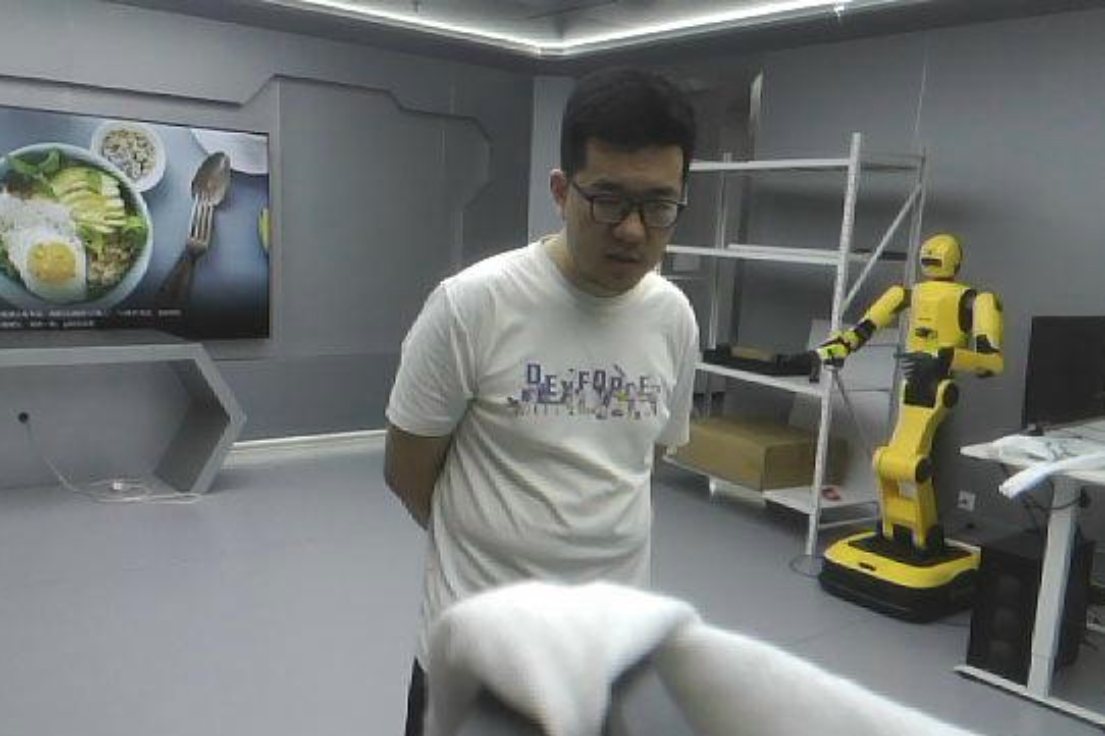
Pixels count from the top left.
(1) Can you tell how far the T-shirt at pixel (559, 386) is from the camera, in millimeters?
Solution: 1435mm
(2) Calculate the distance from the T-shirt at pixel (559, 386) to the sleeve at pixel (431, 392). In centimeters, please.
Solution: 18.5cm
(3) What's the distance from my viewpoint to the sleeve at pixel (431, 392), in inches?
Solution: 57.0in
